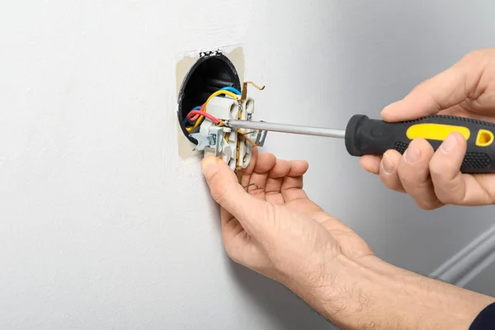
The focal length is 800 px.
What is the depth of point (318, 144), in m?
0.659
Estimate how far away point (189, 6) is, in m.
0.510
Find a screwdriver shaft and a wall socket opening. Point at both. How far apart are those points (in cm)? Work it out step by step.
Screwdriver shaft: at (287, 128), depth ≈ 50.7 cm
Wall socket opening: at (205, 84), depth ≈ 57.2 cm
Offset across the image ≈ 6.6 cm
Depth offset = 57.2 − 50.7 = 6.5 cm
Total distance = √(offset across the image² + depth offset²) = √(6.6² + 6.5²) = 9.3 cm
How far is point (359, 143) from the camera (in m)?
0.488
